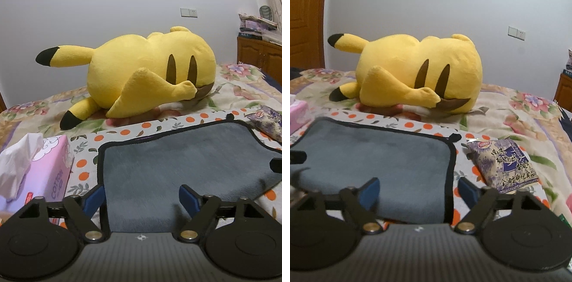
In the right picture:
Query: From the camera's point of view, is the purple snack bag @ (503, 164) more than 3.9 inches away? Reply YES or NO.
Result: YES
Query: What's the camera's distance to the surface at (453, 158)? Round it. Tell me briefly.
Result: Close to 11 inches.
Query: How much larger is the depth of the surface at (376, 75) than that of the surface at (424, 204)? Round it. Tell me briefly.
Result: Something like 6 inches.
Query: The surface at (491, 198) is how far from the camera? Round it. Tell me briefly.
Result: Approximately 3 inches.
Query: Which one is less deep in the scene, the surface at (348, 25) or the surface at (499, 269)? Tell me briefly.
Result: Pretty sure it's the surface at (499, 269).
Query: How far does the surface at (364, 21) lie from the point of view of this shot? Round it. Tell me briefly.
Result: 46 inches from the camera.
Query: I want to know how far the surface at (453, 158) is from the purple snack bag @ (503, 164). Round it. Tell me briefly.
Result: Somewhere around 3 inches.
